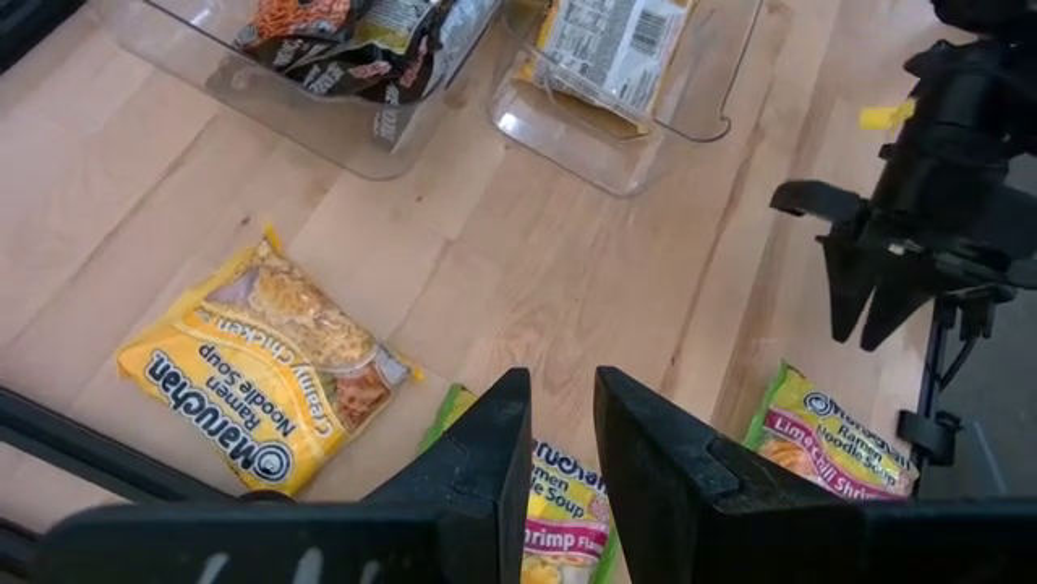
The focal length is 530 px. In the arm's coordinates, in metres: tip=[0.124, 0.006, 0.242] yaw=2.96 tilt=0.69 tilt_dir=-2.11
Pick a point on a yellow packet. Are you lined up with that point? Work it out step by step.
Yellow packet: at (256, 359)
Going straight down, the gripper lands at: (432, 433)
Offset right in the image ≈ -0.105 m
Offset up in the image ≈ 0.038 m
Image right, in the arm's axes = (cos(yaw), sin(yaw)) = (cos(2.96), sin(2.96)) = (-0.984, 0.181)
Image up, in the arm's axes = (-sin(yaw), cos(yaw)) = (-0.181, -0.984)
Move = offset right × image right + offset up × image up = -0.105 × (-0.984, 0.181) + 0.038 × (-0.181, -0.984) = (0.096, -0.056) m
New position = tip + move = (0.124, 0.006) + (0.096, -0.056) = (0.220, -0.050) m
Distance to move = √(0.096² + (-0.056)²) = 0.111 m
Lined up (within 0.02 m)? 0.111 ≥ 0.02, so no
